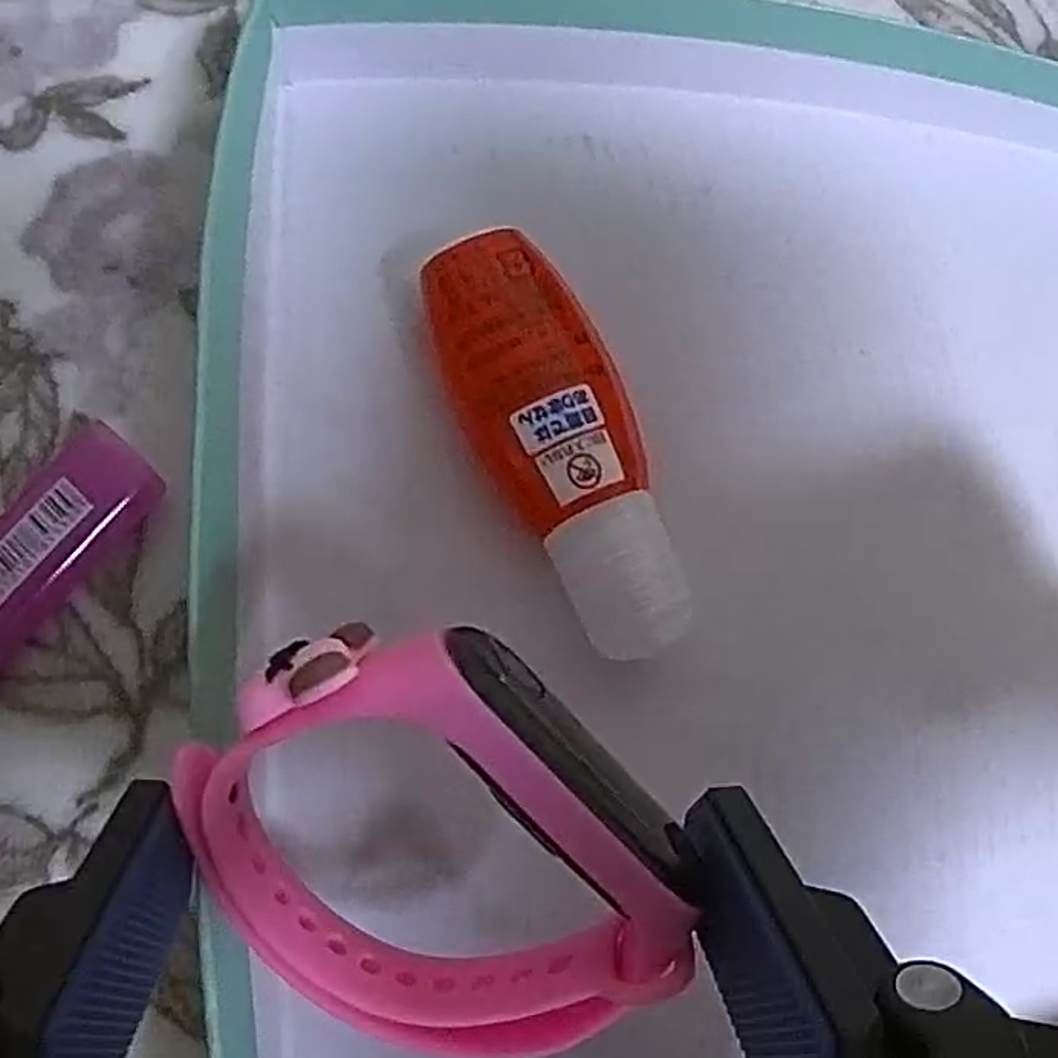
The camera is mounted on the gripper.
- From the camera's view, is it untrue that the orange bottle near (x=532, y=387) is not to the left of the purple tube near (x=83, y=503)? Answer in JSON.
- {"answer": "no"}
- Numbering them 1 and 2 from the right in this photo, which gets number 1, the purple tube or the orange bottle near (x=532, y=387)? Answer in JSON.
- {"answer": "the orange bottle"}
